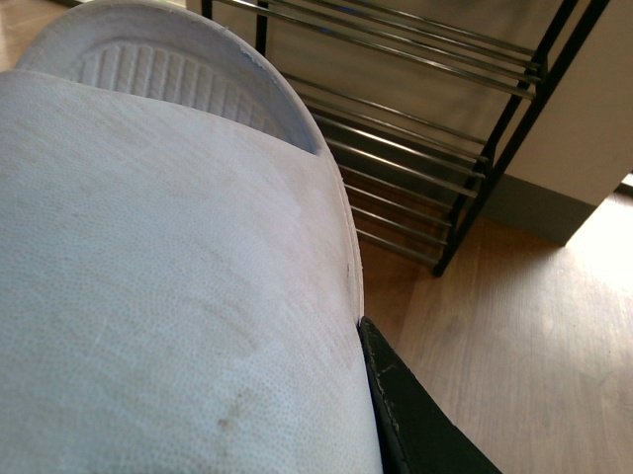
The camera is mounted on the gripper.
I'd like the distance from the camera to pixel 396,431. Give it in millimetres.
62 mm.

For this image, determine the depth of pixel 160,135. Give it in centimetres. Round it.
7 cm.

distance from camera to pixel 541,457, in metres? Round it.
0.52 m.

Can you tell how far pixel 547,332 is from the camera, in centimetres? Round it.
66 cm.

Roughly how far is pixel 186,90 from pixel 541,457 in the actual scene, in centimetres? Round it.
63 cm.

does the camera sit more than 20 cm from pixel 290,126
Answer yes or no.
No.

